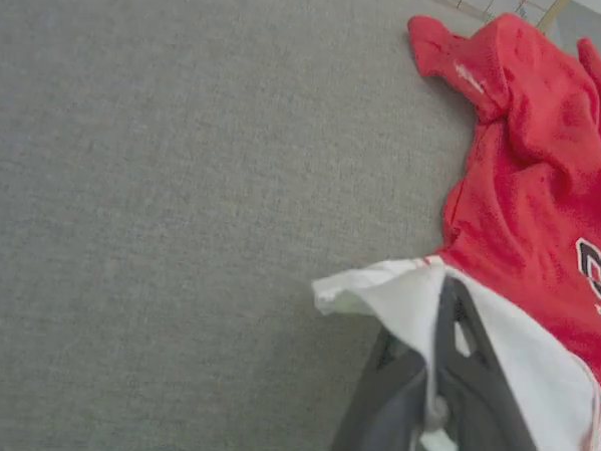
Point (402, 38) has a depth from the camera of 0.31 m.
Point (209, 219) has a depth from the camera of 0.22 m.
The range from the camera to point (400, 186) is 0.25 m.
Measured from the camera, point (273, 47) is 0.27 m away.
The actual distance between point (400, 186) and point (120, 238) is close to 0.13 m.
